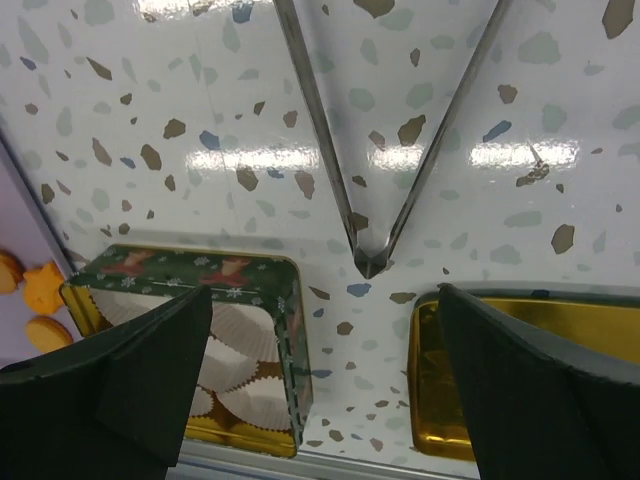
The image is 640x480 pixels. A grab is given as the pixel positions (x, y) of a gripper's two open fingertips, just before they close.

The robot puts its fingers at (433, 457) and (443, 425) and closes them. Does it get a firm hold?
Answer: Yes

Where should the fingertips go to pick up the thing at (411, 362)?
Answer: [[386, 404], [447, 402]]

